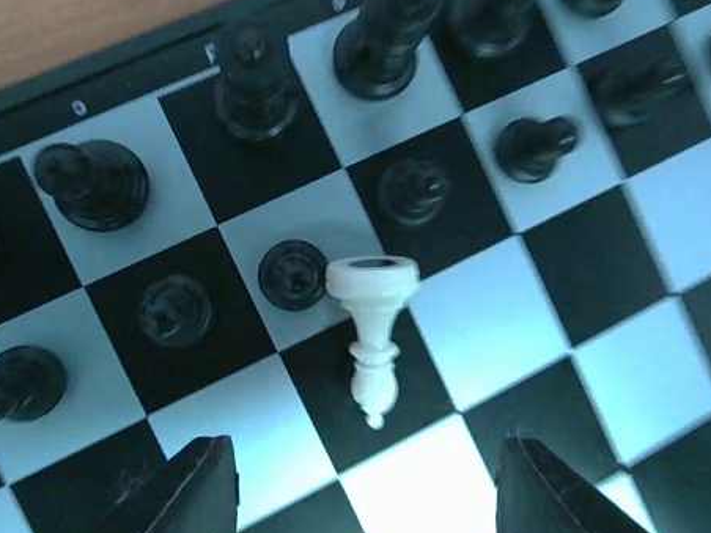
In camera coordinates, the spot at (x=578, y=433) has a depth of 149 mm.
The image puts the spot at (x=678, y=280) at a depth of 154 mm.
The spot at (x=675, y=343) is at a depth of 154 mm.
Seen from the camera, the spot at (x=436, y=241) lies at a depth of 145 mm.
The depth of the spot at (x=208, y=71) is 138 mm.
